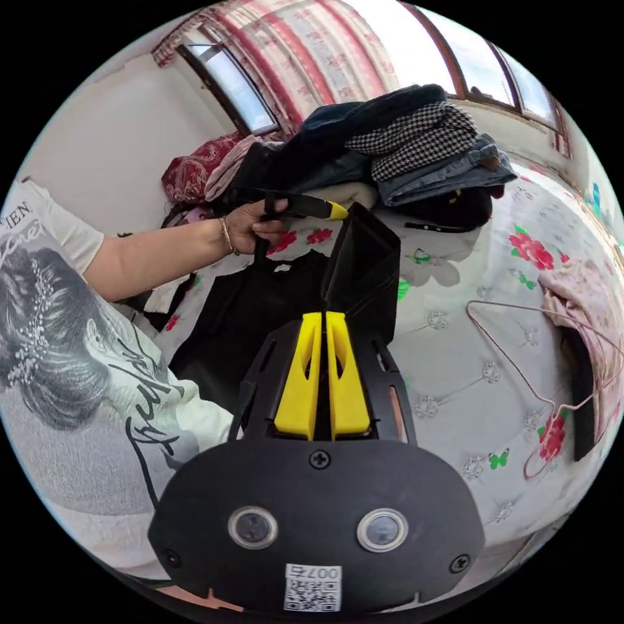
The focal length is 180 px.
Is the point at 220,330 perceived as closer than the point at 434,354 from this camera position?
No

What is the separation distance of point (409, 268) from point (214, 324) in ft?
1.76

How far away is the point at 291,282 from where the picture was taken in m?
0.47

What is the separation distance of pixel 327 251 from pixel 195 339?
1.560 feet

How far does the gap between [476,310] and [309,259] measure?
16.27 inches

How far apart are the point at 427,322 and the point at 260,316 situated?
1.224ft

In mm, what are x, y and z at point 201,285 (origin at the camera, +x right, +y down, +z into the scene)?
(-492, -149, 713)

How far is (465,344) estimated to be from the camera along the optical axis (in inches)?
9.60

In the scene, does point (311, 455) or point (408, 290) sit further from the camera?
point (408, 290)

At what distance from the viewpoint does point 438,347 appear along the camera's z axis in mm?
262

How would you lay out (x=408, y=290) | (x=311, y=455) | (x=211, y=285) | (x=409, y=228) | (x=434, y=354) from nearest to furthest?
1. (x=311, y=455)
2. (x=434, y=354)
3. (x=408, y=290)
4. (x=409, y=228)
5. (x=211, y=285)

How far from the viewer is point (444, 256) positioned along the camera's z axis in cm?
34.4

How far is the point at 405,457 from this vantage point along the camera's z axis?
42 millimetres

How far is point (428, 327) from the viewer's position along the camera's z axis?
28.5 cm

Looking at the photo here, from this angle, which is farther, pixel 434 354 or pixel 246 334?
pixel 246 334

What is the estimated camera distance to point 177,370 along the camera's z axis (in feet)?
1.49

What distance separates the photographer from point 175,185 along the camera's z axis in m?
0.99

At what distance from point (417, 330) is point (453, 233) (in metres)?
0.32

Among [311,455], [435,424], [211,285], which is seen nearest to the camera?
[311,455]

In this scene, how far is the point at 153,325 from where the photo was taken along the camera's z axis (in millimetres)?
672

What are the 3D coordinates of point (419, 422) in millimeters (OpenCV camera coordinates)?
(159, 153, 220)

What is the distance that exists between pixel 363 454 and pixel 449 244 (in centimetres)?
50.2

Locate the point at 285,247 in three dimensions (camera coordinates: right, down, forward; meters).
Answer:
(-0.095, -0.245, 0.597)
